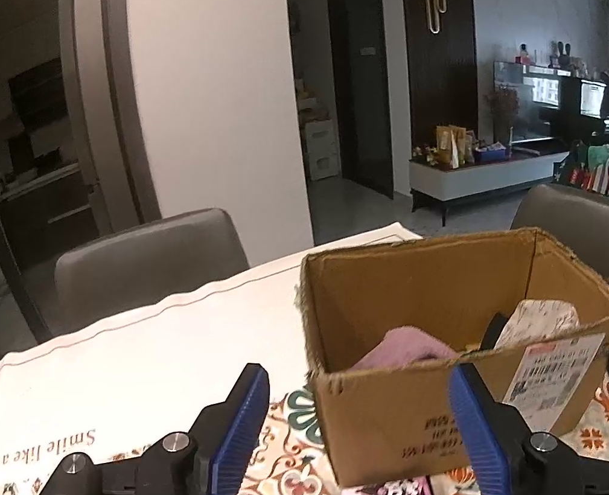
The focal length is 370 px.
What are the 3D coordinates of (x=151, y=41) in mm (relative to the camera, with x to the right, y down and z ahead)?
(-561, -723, 1084)

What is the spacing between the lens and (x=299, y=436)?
1.060 feet

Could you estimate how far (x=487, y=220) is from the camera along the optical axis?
2.375m

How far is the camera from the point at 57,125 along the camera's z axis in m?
2.754

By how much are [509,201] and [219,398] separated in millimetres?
2823

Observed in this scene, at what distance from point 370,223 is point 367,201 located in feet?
1.596

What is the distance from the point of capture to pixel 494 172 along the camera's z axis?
7.742ft

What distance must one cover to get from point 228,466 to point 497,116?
305.5cm

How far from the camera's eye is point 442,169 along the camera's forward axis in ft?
7.476

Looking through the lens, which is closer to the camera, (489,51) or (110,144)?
(110,144)

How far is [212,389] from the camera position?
399mm

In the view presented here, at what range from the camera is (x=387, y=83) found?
2582mm

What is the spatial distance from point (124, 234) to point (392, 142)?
98.72 inches

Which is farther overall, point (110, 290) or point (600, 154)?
point (600, 154)

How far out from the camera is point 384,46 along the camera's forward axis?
8.213 feet

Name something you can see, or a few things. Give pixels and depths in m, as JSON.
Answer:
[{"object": "cardboard box", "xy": [424, 409], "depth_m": 0.205}, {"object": "bench", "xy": [122, 385], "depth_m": 0.419}]

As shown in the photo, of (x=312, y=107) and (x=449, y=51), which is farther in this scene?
(x=312, y=107)

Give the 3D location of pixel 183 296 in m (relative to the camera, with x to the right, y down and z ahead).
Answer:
(-0.202, 0.077, 0.593)
